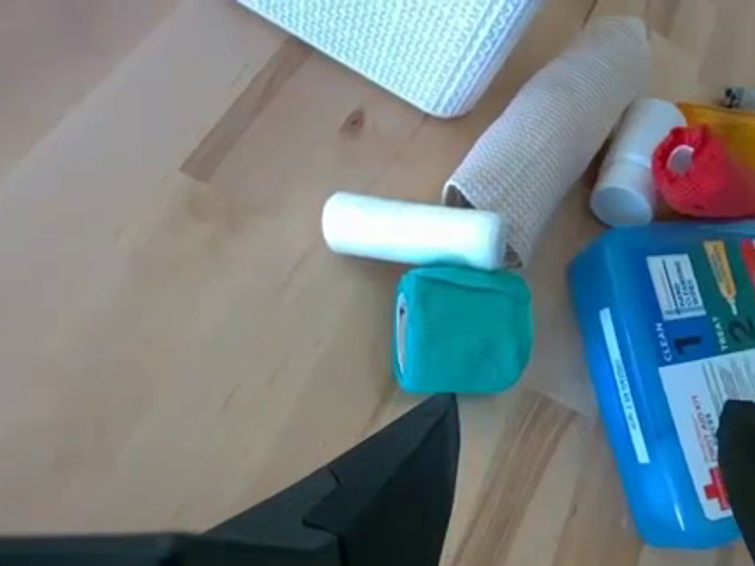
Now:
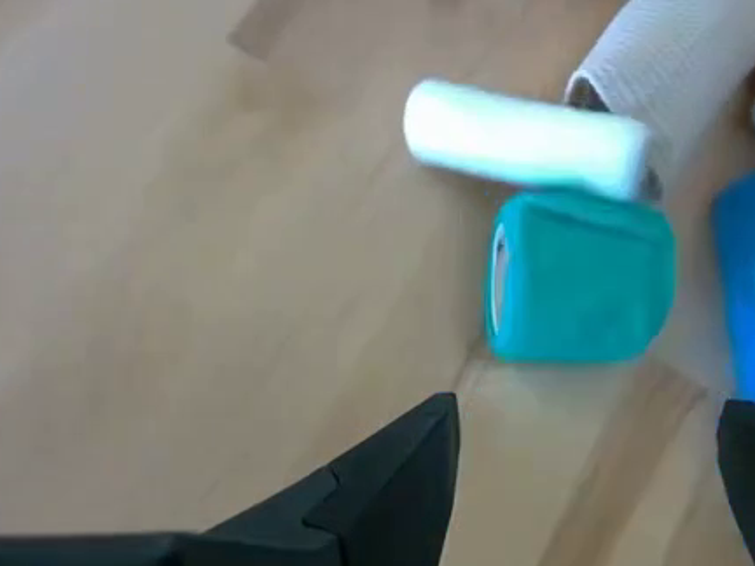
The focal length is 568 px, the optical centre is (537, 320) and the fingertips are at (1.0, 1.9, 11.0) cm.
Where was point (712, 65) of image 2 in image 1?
[548, 171]
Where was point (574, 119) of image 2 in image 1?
[448, 214]
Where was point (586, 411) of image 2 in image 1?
[480, 434]
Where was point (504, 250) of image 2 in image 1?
[404, 313]
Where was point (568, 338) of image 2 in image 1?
[456, 375]
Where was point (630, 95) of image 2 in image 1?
[487, 195]
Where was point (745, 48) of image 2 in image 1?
[574, 157]
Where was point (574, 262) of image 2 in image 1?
[455, 315]
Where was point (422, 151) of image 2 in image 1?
[337, 243]
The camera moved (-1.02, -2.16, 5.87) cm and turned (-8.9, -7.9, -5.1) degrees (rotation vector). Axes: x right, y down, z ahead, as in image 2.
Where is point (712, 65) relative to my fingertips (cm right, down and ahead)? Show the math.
Same point in image 1: (548, 171)
Lens distortion: small
Corrected for the turn = (548, 171) rotated by (8.9, 7.9, 5.1) degrees = (648, 74)
Parallax in x = 648 − 712 = -64 px
Pixels from centre = 648 − 537 = 111 px
Depth = (focal length × move right − pixels from centre × move ahead) ÷ parallax = (568 × (-1.02) − 111 × 5.87) ÷ (-64) = (-579.36 − 651.57) ÷ (-64) = -1230.93 ÷ (-64) = 19.2 cm
Right of the camera = (x − centre x) × depth ÷ focal length = (712 − 537) × 19.2 ÷ 568 = 5.9 cm
Down from the camera = (y − centre y) × depth ÷ focal length = (65 − 320) × 19.2 ÷ 568 = -8.6 cm
From the fingertips = (right, down, depth) − fingertips = (5.9, -8.6, 19.2) − (1.0, 1.9, 11.0) = (4.9, -10.5, 8.2) cm
Between the fingers? no
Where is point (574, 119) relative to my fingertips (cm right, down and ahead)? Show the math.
Same point in image 1: (448, 214)
Lens distortion: small
Corrected for the turn = (448, 214) rotated by (8.9, 7.9, 5.1) degrees = (539, 117)
Parallax in x = 539 − 574 = -35 px
Pixels from centre = 539 − 537 = 2 px
Depth = (focal length × move right − pixels from centre × move ahead) ÷ parallax = (568 × (-1.02) − 2 × 5.87) ÷ (-35) = (-579.36 − 11.74) ÷ (-35) = -591.1 ÷ (-35) = 16.9 cm
Right of the camera = (x − centre x) × depth ÷ focal length = (574 − 537) × 16.9 ÷ 568 = 1.1 cm
Down from the camera = (y − centre y) × depth ÷ focal length = (119 − 320) × 16.9 ÷ 568 = -6.0 cm
From the fingertips = (right, down, depth) − fingertips = (1.1, -6.0, 16.9) − (1.0, 1.9, 11.0) = (0.1, -7.9, 5.9) cm
Between the fingers? no
